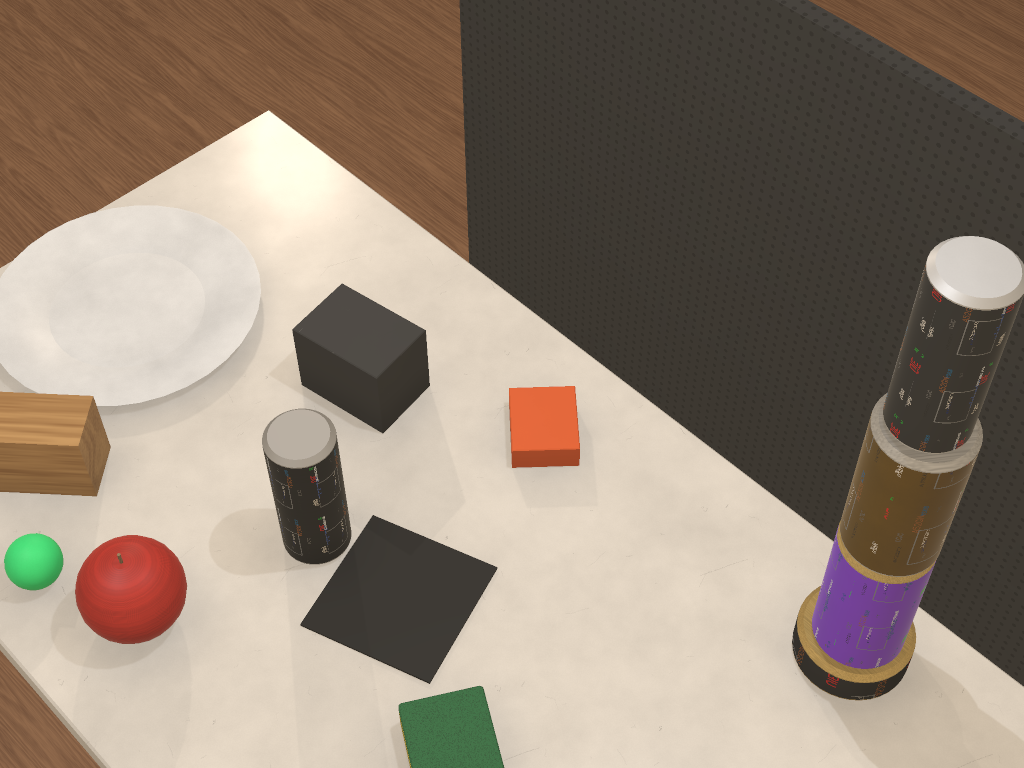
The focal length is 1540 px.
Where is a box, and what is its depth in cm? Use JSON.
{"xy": [362, 357], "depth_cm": 121.9}
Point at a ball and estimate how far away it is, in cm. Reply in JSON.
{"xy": [33, 561], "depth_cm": 114.0}
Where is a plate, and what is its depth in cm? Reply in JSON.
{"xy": [126, 304], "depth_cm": 134.8}
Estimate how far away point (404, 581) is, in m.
1.17
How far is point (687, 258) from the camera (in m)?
1.60
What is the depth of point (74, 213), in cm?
247.5
